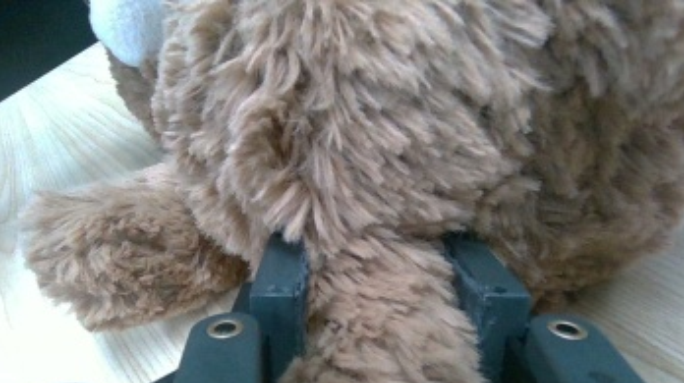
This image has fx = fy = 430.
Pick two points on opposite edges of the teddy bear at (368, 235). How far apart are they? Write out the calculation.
Physical span ≈ 16.8 cm
Opposite edges: (28, 235), (665, 235)
Span in the image = 665 - 28 = 637 px
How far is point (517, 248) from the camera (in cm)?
9.0
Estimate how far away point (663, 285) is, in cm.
10.7
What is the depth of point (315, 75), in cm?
7.5
